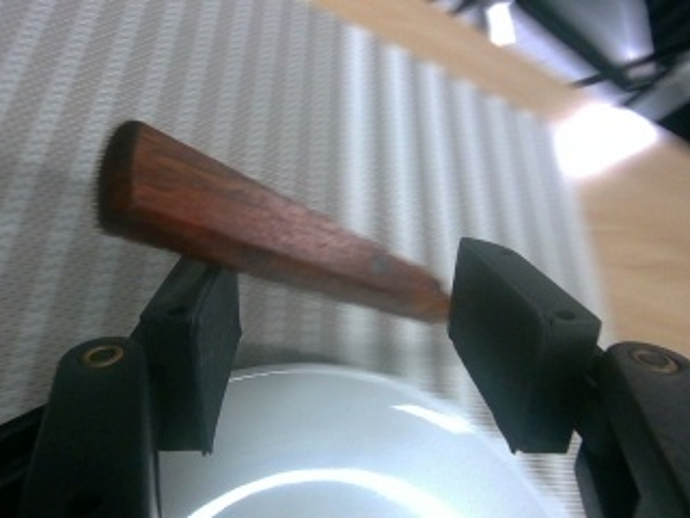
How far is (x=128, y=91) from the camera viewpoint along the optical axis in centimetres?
14.7

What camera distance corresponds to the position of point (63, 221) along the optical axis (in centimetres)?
12.1

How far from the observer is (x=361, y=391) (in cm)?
13.2

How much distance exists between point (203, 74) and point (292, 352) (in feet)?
0.34

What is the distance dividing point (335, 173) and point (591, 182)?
0.19 m

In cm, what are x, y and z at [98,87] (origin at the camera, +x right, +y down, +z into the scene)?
(-7.9, -5.5, 14.2)

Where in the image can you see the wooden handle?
(257, 232)

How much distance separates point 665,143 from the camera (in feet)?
1.25

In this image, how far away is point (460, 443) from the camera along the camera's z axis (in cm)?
14.4

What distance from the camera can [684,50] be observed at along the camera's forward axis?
3.370 ft

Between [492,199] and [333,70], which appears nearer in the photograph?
[333,70]

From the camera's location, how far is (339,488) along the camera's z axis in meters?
0.13

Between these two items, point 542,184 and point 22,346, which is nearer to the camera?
point 22,346

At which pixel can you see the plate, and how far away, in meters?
(354,430), 0.133 meters

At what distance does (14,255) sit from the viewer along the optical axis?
112mm

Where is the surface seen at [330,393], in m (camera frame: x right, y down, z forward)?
(-0.004, 0.037, 0.127)

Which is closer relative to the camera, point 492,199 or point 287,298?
point 287,298

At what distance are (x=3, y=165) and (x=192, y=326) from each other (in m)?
0.09

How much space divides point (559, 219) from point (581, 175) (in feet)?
0.16
